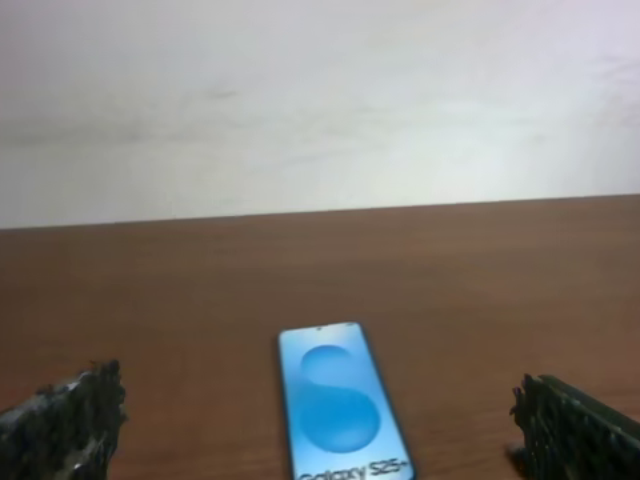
- Tell me the distance between the camera and pixel (138,451). Answer in inches.
- 11.5 inches
- How far does the phone at (339,407) lie from the point of view of this shot? Answer in inches.
- 12.5 inches
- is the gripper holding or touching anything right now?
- Nothing, the jaws are open.
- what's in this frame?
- A wrist-camera view of a brown wooden surface against a pale wall, with a light blue Galaxy S25+ phone or phone-shaped item lying between two dark gripper fingers.
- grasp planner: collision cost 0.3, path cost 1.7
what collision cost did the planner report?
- The collision cost is 0.3.
- Please report the distance between the lens and pixel (466,231). Answer in inches.
- 22.9 inches
- Pixel (355,414) nearer to the lens than pixel (66,402)? (yes/no)
- No
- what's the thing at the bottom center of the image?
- It looks like a phone with a light blue face.
